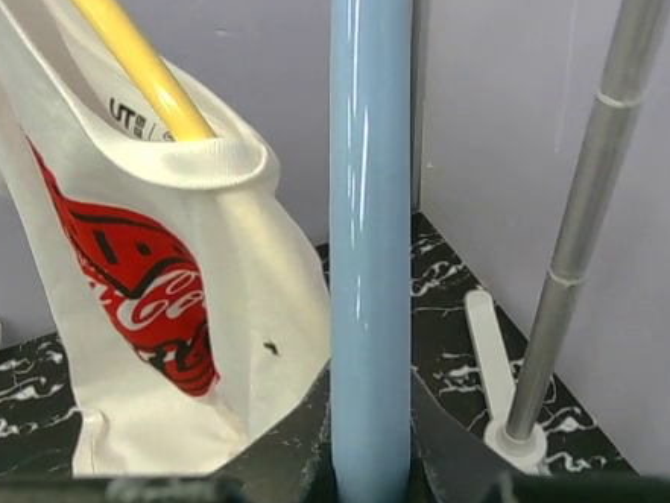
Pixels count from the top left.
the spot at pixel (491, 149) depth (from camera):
0.600 m
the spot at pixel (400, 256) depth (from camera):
0.081 m
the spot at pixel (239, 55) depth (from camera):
0.599 m
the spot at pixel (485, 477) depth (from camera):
0.074 m
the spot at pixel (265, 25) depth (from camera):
0.590 m
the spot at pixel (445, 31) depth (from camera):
0.614 m
